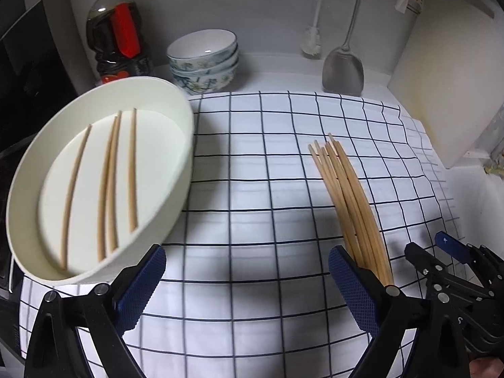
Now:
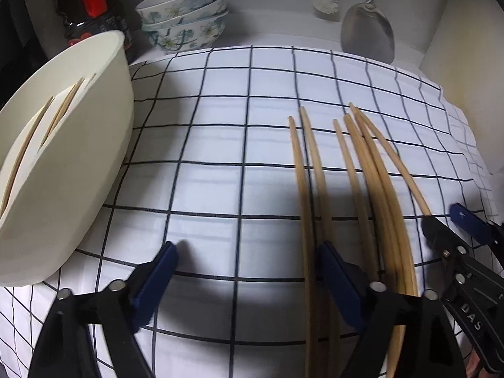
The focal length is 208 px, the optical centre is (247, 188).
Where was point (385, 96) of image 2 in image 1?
[354, 123]
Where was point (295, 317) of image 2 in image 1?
[310, 261]
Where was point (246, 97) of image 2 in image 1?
[262, 134]
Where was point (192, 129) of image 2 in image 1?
[231, 158]
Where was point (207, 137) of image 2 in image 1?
[242, 163]
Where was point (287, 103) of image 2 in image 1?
[289, 137]
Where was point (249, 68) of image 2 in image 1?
[261, 111]
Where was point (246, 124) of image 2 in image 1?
[265, 154]
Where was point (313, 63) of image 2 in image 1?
[303, 105]
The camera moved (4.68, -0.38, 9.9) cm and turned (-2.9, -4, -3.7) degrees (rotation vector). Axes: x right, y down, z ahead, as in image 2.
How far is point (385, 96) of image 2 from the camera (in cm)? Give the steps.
In image 1: (354, 123)
Lens distortion: too large to triangulate
Depth ~ 18.6 cm
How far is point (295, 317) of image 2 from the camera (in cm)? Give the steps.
In image 1: (310, 261)
Lens distortion: too large to triangulate
Depth ~ 10.0 cm
